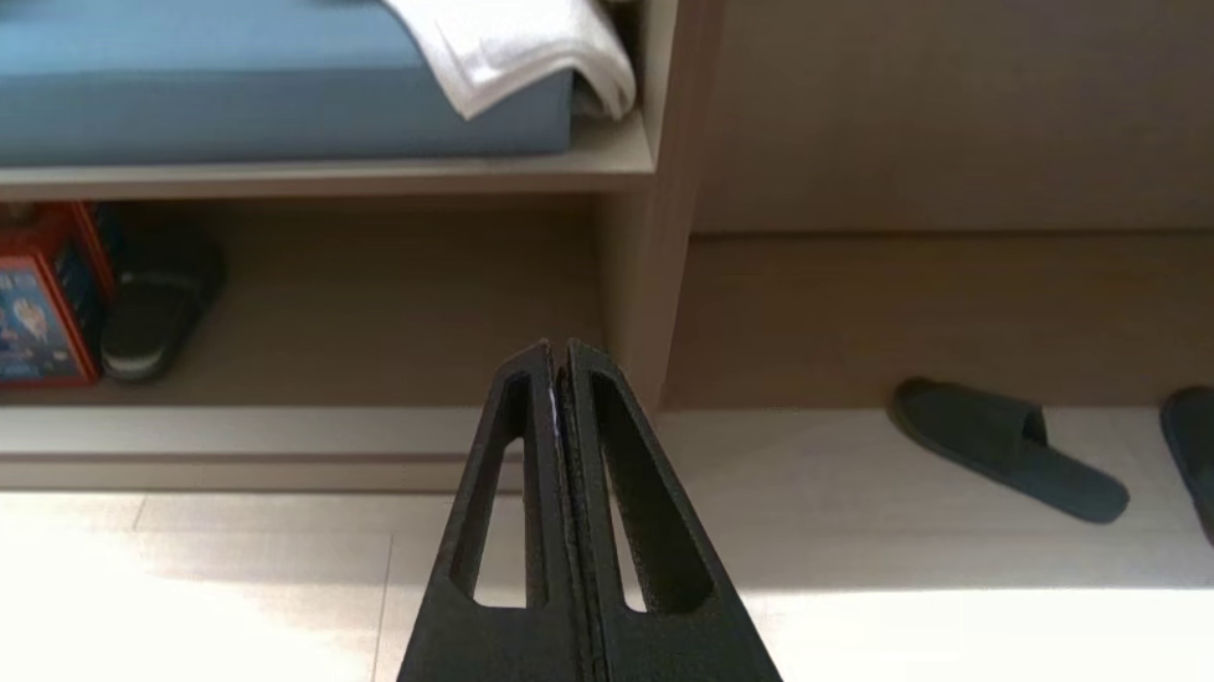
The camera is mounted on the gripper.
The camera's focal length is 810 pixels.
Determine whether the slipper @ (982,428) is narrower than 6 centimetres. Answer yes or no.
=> No.
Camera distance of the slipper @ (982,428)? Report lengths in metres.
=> 0.963 metres.
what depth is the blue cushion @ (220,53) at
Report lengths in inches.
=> 25.5 inches.
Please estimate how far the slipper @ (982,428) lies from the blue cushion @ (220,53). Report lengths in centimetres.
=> 91.9 centimetres.
